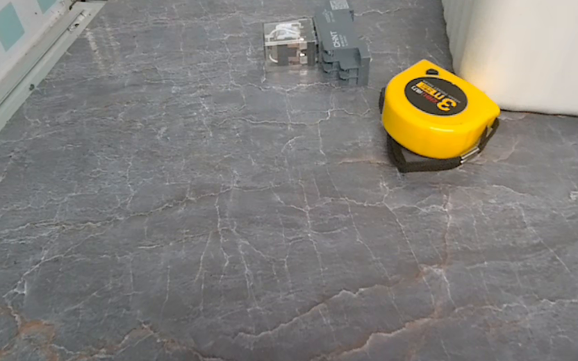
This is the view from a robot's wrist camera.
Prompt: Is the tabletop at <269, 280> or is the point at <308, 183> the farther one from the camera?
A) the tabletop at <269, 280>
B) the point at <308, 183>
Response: B

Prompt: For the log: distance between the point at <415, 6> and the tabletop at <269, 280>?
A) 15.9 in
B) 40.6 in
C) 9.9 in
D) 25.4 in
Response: C

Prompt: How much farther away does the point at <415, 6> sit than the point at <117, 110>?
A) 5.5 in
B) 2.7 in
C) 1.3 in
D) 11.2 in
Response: B

